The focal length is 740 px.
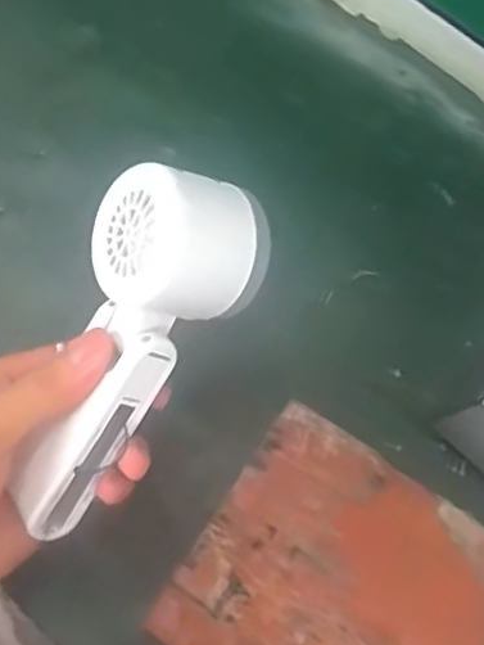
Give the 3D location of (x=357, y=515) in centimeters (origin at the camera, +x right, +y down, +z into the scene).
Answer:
(5.5, 9.2, 36.9)

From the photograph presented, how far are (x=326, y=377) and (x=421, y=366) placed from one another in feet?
0.179

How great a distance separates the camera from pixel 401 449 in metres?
0.420

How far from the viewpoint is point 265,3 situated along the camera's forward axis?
0.482 meters

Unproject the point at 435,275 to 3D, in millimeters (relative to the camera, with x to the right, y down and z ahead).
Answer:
(116, -29, 451)

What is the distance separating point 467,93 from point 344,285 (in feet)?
0.515

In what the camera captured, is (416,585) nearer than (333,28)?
Yes

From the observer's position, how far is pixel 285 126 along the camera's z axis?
0.463 meters

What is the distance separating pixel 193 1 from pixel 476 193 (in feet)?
0.735

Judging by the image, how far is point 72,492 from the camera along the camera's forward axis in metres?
0.316

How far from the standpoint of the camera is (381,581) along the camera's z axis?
36.4cm

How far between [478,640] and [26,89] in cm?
39.9

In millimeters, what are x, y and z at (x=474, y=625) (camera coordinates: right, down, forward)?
(107, 140, 364)

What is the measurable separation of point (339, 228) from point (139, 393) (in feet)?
0.649

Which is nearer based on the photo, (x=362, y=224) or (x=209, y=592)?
(x=209, y=592)

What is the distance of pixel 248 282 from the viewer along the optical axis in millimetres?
295

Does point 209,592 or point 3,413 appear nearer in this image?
point 3,413

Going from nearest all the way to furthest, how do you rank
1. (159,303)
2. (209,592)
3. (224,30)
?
(159,303), (209,592), (224,30)

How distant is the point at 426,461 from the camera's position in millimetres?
419

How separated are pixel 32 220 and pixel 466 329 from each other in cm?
26.7

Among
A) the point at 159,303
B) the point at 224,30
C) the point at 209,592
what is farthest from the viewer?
the point at 224,30

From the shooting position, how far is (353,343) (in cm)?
43.7

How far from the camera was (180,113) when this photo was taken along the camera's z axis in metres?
0.459
